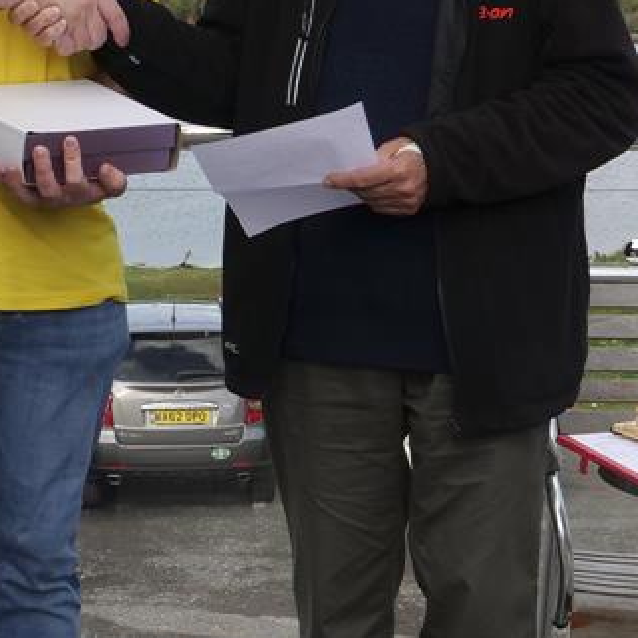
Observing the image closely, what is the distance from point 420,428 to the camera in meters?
2.37

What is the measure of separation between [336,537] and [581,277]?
18.9 inches

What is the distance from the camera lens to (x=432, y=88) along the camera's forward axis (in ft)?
7.47

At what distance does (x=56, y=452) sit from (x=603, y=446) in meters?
0.71

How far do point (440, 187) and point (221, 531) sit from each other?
1.12 metres

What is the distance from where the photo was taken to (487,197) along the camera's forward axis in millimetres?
2211

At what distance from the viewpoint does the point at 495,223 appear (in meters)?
2.28

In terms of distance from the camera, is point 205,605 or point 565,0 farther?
point 205,605

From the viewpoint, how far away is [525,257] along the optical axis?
7.59 feet

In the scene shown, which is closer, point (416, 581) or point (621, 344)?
point (416, 581)

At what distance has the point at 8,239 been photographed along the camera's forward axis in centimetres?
223

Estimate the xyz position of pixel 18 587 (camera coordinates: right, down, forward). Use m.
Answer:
(-0.41, 0.36, 2.43)

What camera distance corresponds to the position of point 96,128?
210cm

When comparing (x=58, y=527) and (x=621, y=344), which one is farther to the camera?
(x=621, y=344)

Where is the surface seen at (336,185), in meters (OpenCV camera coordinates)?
(0.02, -0.16, 2.17)

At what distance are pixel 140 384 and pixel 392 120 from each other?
86cm

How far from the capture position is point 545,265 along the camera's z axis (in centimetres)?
234

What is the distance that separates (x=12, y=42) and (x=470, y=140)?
1.90 ft

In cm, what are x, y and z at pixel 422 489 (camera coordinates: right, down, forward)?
(14, 23, 240)

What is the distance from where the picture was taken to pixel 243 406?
3.03 metres

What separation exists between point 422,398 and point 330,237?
0.24 metres
